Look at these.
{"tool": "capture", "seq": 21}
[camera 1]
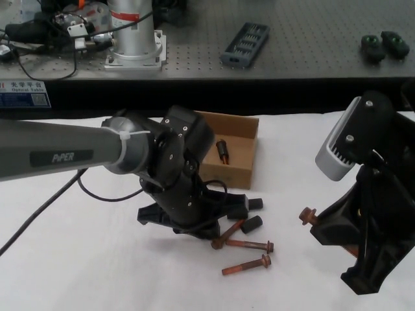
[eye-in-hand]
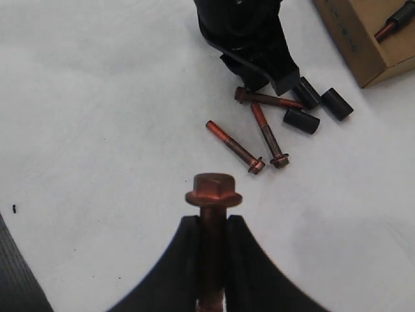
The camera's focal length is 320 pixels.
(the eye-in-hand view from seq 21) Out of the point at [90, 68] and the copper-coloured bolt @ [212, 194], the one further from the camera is the point at [90, 68].
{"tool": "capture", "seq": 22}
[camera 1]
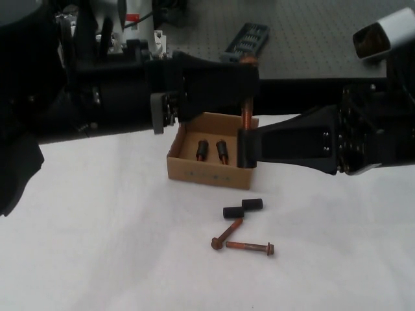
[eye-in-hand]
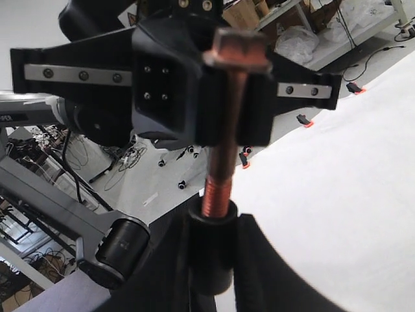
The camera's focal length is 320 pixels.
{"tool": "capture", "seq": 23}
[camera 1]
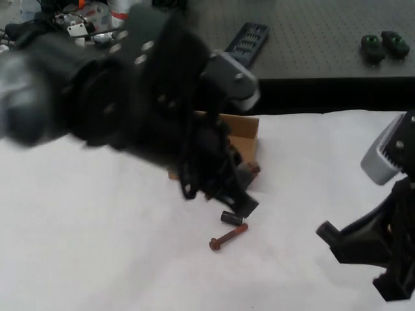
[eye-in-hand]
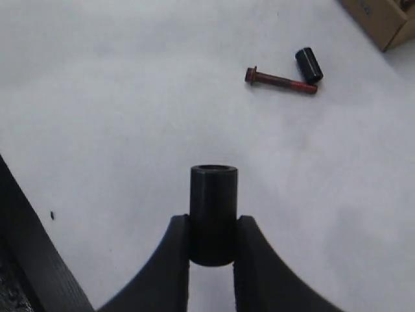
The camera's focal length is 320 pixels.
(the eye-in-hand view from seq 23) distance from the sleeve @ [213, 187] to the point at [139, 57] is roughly 30.3 centimetres
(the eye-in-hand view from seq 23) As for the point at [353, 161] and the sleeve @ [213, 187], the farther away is the point at [353, 161].
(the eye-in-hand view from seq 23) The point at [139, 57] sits 37.7 centimetres from the camera.
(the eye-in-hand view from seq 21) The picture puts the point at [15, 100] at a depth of 34.2 centimetres.
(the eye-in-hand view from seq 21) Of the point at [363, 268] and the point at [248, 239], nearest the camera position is the point at [248, 239].
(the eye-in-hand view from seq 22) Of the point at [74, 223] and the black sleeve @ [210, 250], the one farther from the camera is the point at [74, 223].
